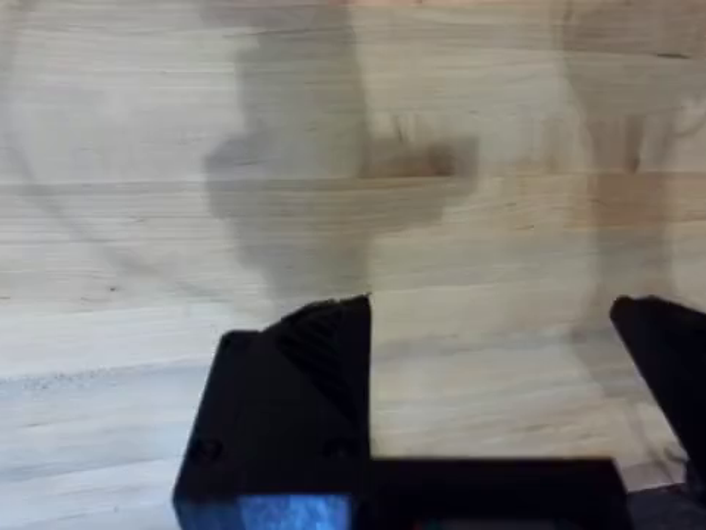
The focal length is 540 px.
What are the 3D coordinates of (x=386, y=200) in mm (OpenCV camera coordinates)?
(25, -48, 405)

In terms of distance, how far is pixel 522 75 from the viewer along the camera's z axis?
39.2 cm

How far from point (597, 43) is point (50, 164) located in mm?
392

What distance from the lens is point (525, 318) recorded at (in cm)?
47.1

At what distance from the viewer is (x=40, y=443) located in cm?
41.7

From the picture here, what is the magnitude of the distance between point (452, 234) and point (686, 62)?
22.8cm

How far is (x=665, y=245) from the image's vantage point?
47.5 centimetres

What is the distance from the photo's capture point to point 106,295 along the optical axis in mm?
387

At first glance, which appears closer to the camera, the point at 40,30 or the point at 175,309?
the point at 40,30

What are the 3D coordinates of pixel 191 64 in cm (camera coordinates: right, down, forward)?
(-10.2, -12.8, 34.6)

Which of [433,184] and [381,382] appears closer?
[433,184]

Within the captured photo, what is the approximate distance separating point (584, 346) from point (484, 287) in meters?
0.130

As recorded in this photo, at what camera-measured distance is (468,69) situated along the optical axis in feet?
1.255

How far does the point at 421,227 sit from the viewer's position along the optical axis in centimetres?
41.9

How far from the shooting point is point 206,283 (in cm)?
39.9

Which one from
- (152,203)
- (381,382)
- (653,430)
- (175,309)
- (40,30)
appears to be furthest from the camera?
(653,430)

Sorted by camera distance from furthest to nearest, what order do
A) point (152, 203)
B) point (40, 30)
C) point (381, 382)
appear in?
1. point (381, 382)
2. point (152, 203)
3. point (40, 30)

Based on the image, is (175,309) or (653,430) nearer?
(175,309)

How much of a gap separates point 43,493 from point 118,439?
75mm

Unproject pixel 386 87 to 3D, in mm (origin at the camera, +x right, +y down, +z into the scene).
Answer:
(23, -124, 375)

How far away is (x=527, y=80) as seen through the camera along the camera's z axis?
394 millimetres

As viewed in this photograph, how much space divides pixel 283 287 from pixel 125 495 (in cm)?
22.3

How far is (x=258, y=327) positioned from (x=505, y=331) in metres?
0.216
